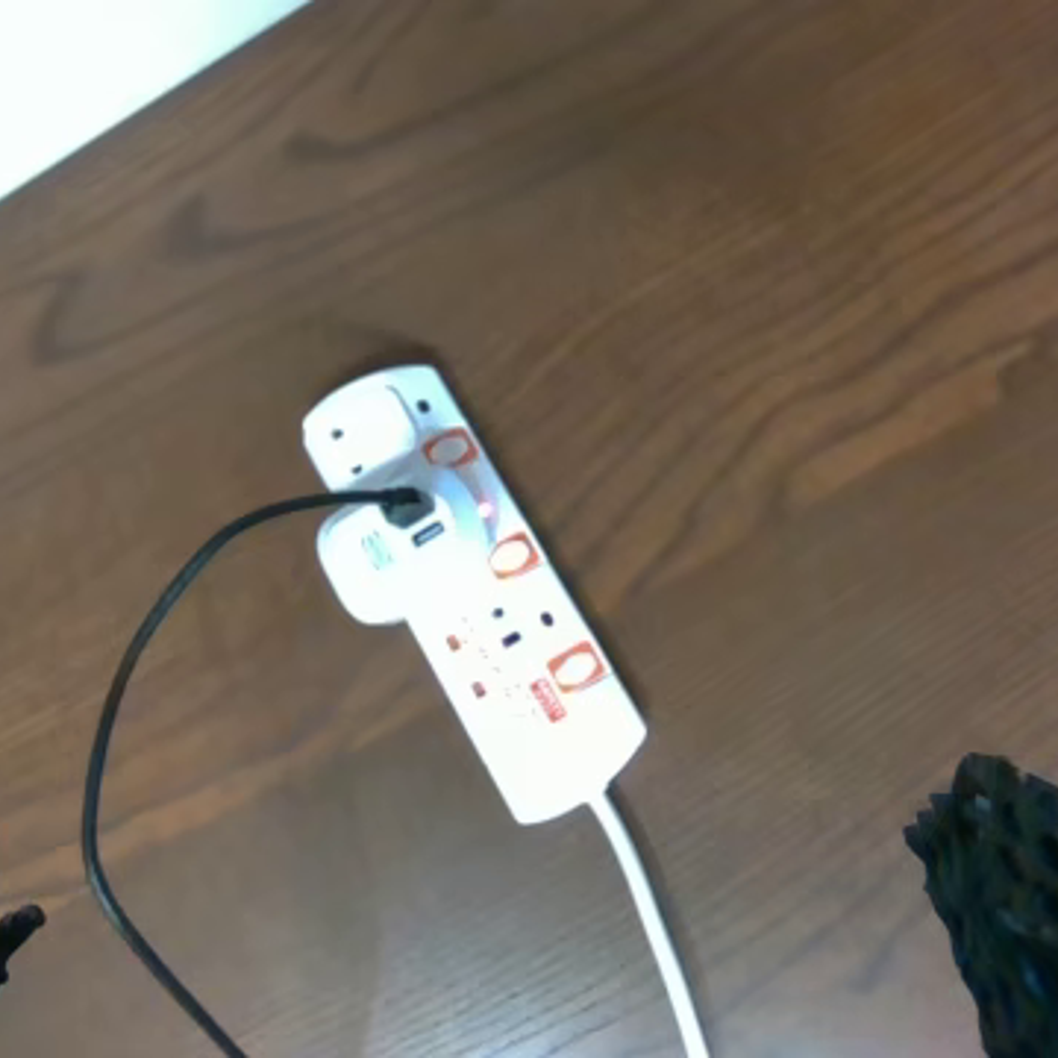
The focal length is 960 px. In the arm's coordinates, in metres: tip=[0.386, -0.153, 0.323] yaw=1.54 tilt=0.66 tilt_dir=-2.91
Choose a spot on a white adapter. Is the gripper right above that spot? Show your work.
White adapter: pixel (442, 568)
Where the gripper would land: (574, 760)
Offset right in the image ≈ -0.049 m
Offset up in the image ≈ 0.076 m
Image right, in the arm's axes = (cos(yaw), sin(yaw)) = (cos(1.54), sin(1.54)) = (0.031, 1.000)
Image up, in the arm's axes = (-sin(yaw), cos(yaw)) = (-1.000, 0.031)
Move = offset right × image right + offset up × image up = -0.049 × (0.031, 1.000) + 0.076 × (-1.000, 0.031) = (-0.078, -0.047) m
New position = tip + move = (0.386, -0.153) + (-0.078, -0.047) = (0.308, -0.200) m
Distance to move = √((-0.078)² + (-0.047)²) = 0.091 m
Lined up (within 0.02 m)? 0.091 ≥ 0.02, so no
